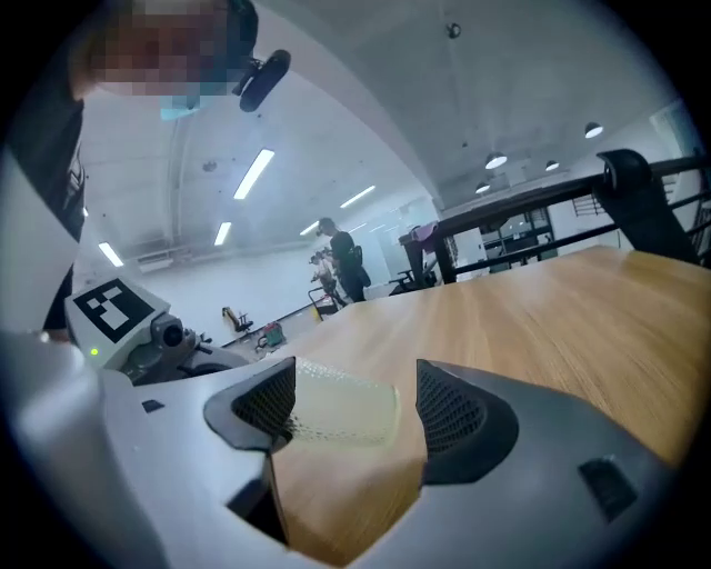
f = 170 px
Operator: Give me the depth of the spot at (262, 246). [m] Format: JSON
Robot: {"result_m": 5.684}
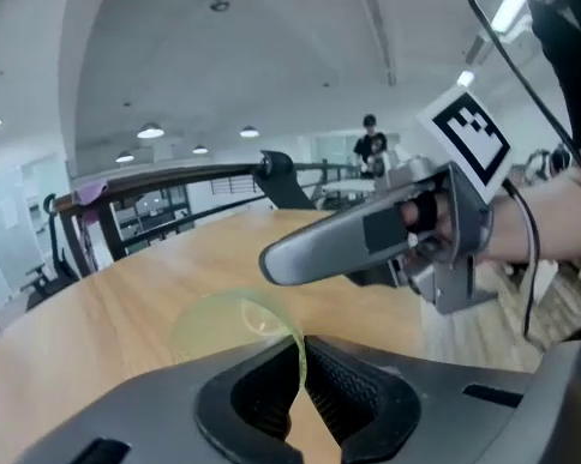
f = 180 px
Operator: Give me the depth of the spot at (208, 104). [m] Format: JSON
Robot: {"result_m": 3.751}
